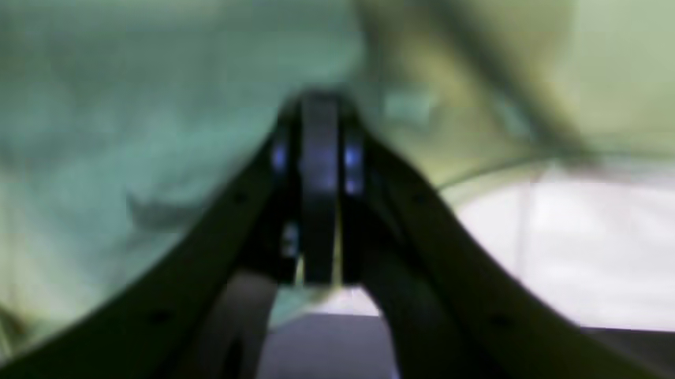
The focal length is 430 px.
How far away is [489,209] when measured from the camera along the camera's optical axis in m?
0.125

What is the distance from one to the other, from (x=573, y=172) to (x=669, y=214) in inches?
1.18

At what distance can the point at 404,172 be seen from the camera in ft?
0.294

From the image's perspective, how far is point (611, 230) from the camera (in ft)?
0.406

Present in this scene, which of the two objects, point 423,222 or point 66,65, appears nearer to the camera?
point 423,222

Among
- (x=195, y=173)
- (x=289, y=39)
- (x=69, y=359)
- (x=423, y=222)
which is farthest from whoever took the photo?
(x=195, y=173)

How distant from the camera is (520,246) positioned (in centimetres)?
13.2

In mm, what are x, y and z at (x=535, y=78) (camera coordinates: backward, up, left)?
(-100, 26, -46)

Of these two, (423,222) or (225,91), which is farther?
(225,91)

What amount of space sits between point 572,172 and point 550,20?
41 millimetres

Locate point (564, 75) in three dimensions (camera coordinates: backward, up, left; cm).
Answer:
(-9.9, 2.6, -5.2)

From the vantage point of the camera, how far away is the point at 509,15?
9.3cm

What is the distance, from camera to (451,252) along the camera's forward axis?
0.071m

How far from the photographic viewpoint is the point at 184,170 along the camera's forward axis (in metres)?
0.136

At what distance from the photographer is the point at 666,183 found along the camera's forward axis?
11.1cm

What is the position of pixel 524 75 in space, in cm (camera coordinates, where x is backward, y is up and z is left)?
(-10.0, 2.7, -4.4)

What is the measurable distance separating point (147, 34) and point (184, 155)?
38 mm

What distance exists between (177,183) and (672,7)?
0.446 ft

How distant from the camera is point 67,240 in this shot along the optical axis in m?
0.162

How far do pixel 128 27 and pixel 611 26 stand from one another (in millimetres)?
113

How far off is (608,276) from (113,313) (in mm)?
137

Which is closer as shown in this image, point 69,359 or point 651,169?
point 69,359

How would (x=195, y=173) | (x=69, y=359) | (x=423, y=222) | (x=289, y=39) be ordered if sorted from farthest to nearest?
(x=195, y=173), (x=289, y=39), (x=423, y=222), (x=69, y=359)
